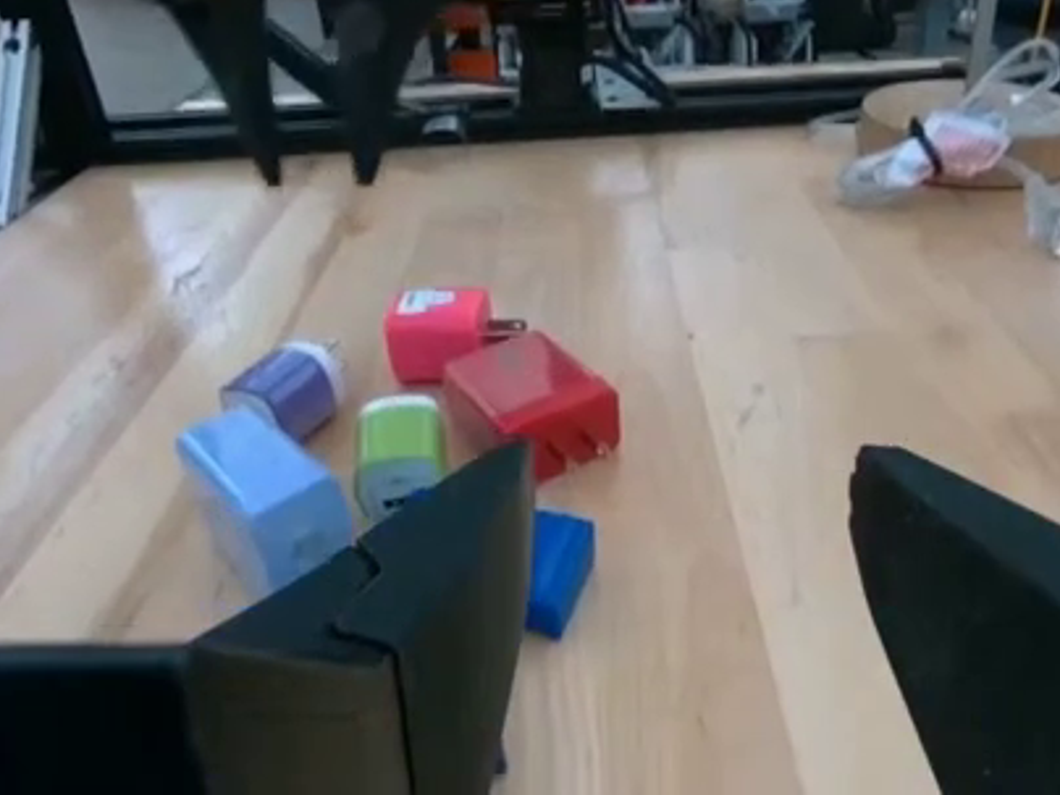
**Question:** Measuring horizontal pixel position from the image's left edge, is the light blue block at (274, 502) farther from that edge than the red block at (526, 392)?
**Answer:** No.

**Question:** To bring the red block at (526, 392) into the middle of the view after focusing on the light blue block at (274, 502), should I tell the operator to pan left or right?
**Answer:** Right.

